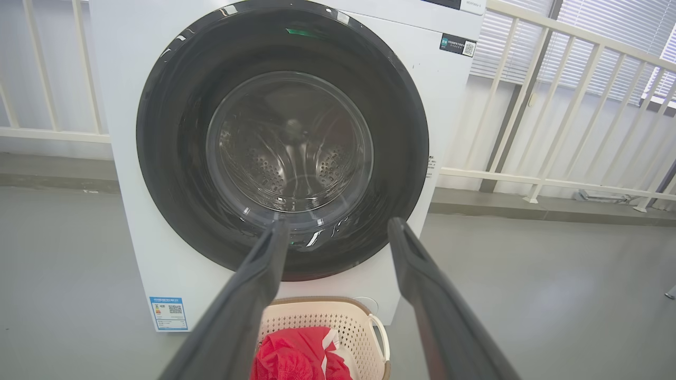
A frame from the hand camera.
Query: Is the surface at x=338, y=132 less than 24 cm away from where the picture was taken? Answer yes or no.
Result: no
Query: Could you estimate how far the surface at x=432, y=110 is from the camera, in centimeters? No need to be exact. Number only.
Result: 46
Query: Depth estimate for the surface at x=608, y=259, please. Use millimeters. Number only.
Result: 1146
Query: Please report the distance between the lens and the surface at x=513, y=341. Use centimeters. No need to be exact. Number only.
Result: 69
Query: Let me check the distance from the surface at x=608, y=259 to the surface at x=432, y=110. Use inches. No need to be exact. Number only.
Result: 55
